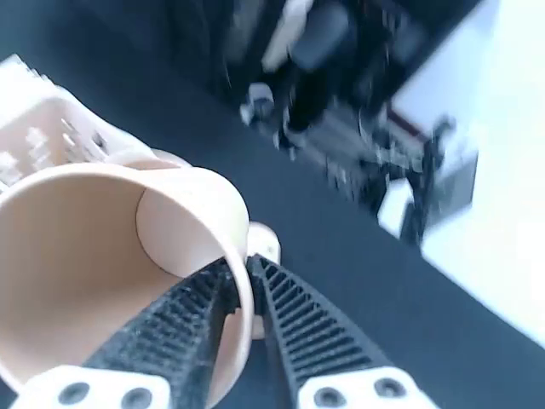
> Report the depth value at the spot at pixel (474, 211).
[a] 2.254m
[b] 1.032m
[b] 1.032m
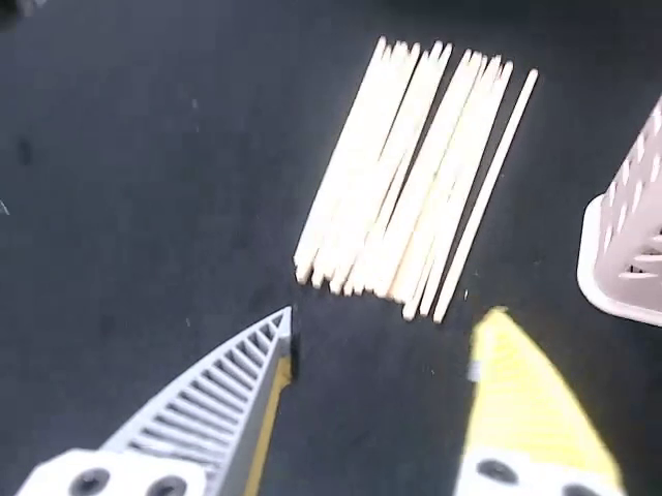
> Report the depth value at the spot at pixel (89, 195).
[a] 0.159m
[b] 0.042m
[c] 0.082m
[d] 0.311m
[d] 0.311m
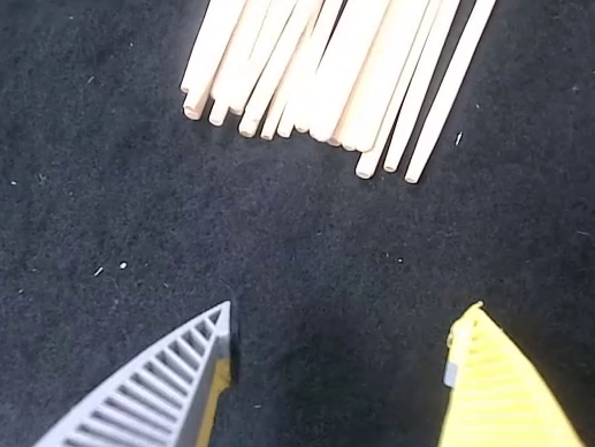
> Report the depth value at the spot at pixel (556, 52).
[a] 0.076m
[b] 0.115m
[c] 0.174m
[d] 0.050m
[c] 0.174m
